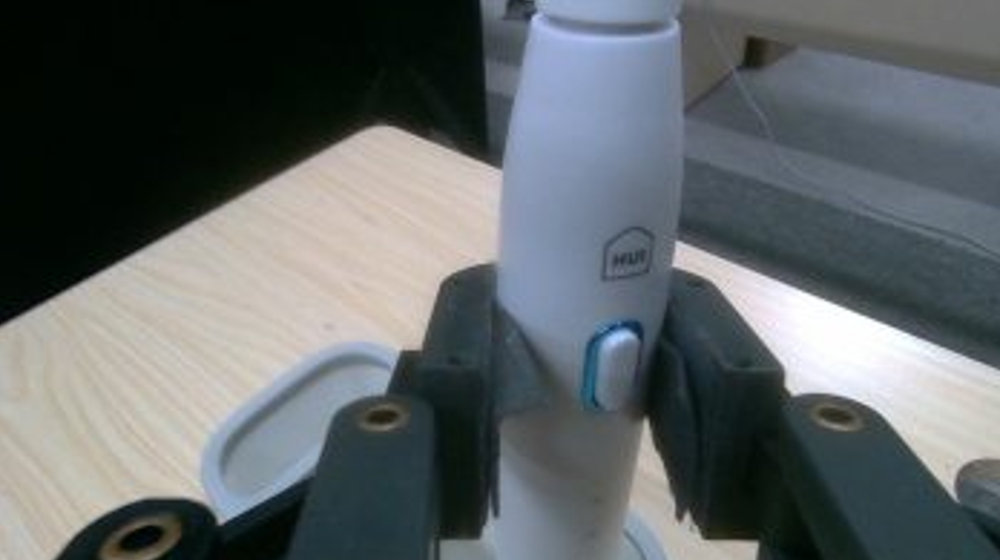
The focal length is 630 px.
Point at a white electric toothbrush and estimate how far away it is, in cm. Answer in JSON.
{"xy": [596, 122], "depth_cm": 7.6}
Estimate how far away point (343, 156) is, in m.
0.560
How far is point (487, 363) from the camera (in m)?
0.076
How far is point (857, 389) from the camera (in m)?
0.348
